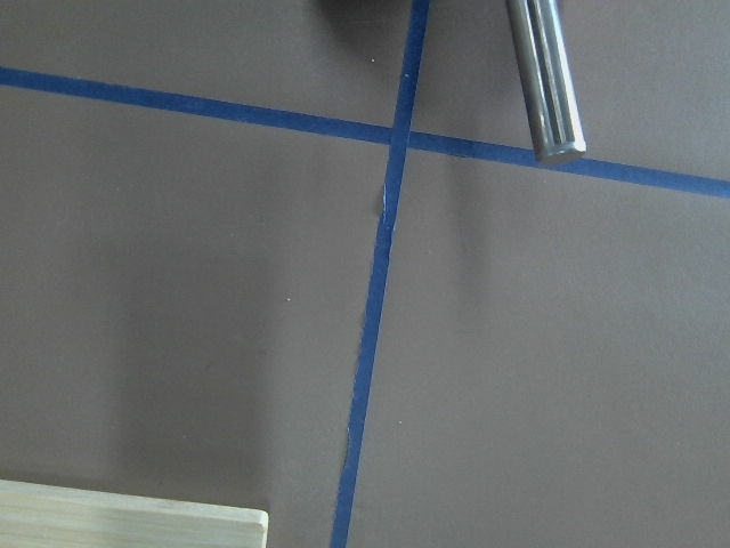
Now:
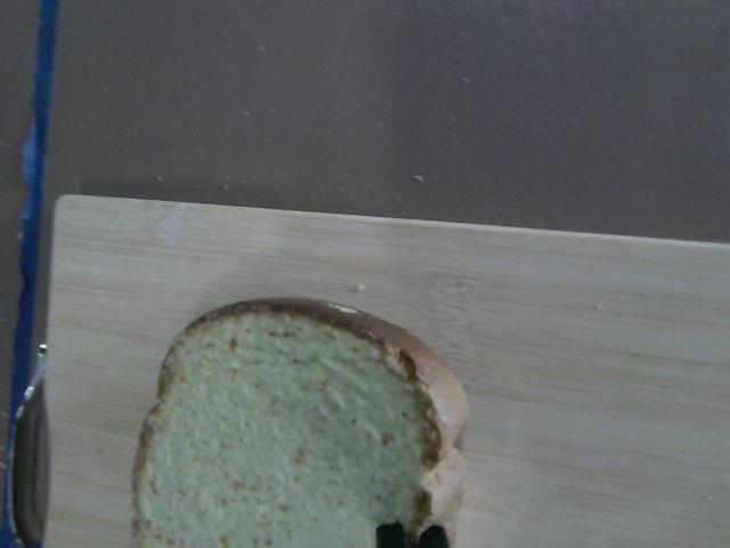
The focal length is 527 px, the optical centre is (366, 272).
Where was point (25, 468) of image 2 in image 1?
out of view
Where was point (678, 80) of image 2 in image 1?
[102, 403]
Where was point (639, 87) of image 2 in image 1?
[82, 405]
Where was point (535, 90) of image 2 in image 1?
[25, 401]
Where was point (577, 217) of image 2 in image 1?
[49, 475]
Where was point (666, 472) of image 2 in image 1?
out of view
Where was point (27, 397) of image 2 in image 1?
out of view
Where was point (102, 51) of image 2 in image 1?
out of view
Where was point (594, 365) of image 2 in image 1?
out of view
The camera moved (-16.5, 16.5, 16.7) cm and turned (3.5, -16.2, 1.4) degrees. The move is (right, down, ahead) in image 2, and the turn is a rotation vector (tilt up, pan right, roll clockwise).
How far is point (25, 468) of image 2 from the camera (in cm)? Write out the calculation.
Match in image 1: out of view, so can't triangulate
Estimated depth ≈ 23.3 cm
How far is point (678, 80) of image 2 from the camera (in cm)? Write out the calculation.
Match in image 1: (102, 403)
Lens distortion: small
Without the rotation = (102, 403) rotated by (-3.5, 16.2, -1.4) degrees = (270, 428)
Disparity in x = 270 - 678 = -408 px
Pixels from centre = 270 - 366 = -96 px
Depth = (focal length × move right - pixels from centre × move ahead) / disparity = (527 × (-16.5) - (-96) × 16.7) / (-408) = (-8695.5 - (-1603.2)) / (-408) = -7092.3 / (-408) = 17.4 cm
